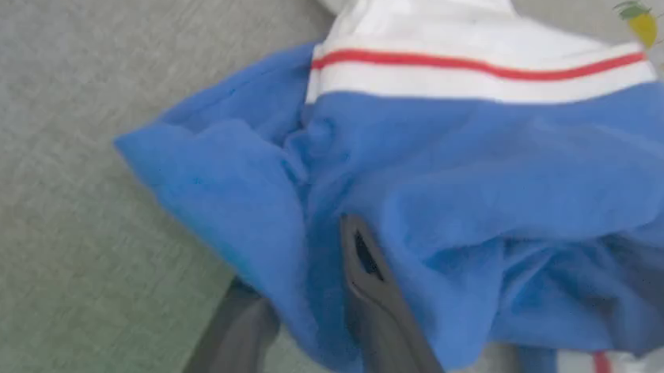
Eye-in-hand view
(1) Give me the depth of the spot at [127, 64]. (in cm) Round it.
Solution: 11
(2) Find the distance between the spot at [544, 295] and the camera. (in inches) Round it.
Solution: 6
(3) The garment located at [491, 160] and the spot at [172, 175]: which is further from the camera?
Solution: garment located at [491, 160]
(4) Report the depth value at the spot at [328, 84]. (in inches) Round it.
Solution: 5
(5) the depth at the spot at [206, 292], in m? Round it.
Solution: 0.11
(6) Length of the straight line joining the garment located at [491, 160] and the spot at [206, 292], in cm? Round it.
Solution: 10
